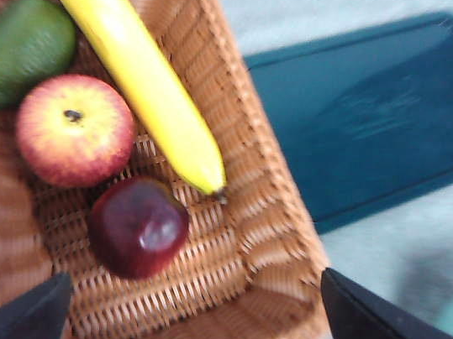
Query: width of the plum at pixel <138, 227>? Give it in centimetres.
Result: 6.0
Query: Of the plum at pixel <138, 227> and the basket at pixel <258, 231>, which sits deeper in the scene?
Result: basket
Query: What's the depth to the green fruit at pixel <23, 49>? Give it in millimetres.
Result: 243
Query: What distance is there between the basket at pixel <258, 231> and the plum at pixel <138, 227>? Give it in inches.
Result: 3.5
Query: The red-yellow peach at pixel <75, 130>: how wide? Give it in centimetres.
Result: 6.8
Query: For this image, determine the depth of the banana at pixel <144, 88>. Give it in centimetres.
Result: 25.7
